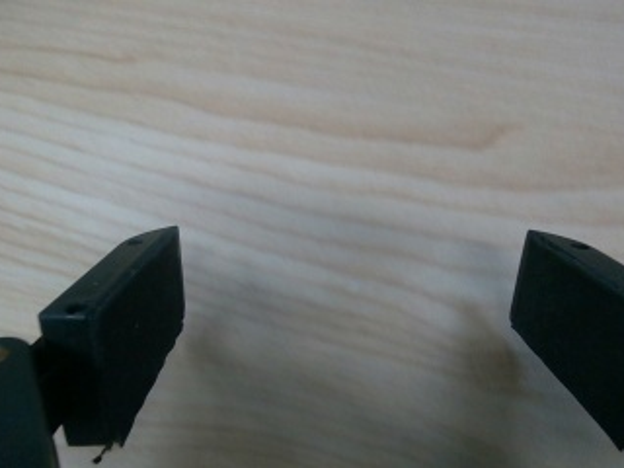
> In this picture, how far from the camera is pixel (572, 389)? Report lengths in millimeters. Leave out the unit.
77
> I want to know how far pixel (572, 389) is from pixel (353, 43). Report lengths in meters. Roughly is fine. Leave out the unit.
0.13
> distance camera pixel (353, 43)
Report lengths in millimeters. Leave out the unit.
159
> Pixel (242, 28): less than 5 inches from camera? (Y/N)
N
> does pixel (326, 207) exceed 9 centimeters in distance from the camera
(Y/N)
Y
